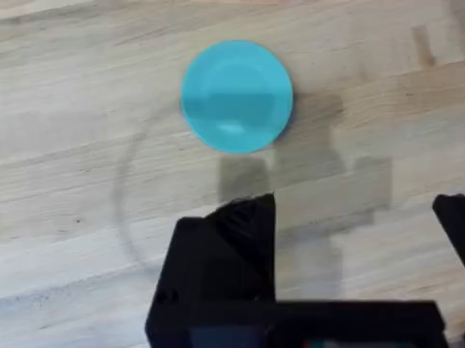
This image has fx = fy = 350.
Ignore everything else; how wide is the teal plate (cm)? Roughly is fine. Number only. 12
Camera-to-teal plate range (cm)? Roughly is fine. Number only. 37
